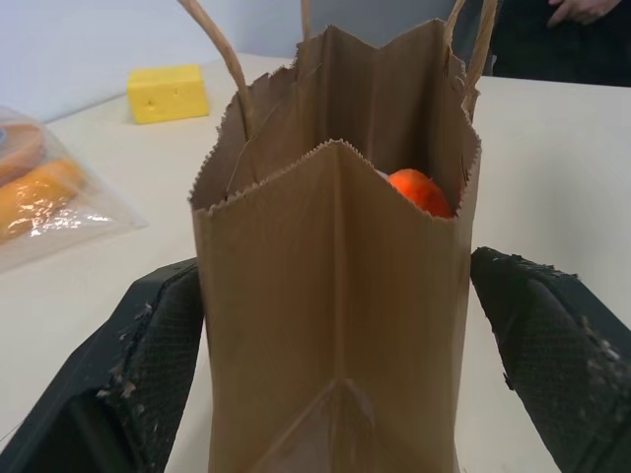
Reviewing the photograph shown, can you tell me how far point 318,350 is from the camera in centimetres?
11.5

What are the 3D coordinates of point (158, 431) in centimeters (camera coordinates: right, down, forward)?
(-2.7, 3.3, 6.5)

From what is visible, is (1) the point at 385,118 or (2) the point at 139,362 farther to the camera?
(1) the point at 385,118

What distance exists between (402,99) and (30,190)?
0.318m

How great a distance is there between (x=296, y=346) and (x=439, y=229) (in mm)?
51

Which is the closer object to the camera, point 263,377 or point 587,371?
point 587,371

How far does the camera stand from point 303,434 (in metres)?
0.122

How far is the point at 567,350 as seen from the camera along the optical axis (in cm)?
6.4

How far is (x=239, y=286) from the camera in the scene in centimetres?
8.2

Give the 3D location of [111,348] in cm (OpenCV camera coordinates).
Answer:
(-3.2, 1.8, 6.1)

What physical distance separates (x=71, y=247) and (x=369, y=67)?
0.893ft

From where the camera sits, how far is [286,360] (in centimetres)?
10.4

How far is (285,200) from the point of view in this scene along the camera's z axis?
0.087 m

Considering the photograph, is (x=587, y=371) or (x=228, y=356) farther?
(x=228, y=356)

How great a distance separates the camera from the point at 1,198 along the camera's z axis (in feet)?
1.012

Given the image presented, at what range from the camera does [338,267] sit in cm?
10.7

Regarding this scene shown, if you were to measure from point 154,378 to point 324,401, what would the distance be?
7.3 cm
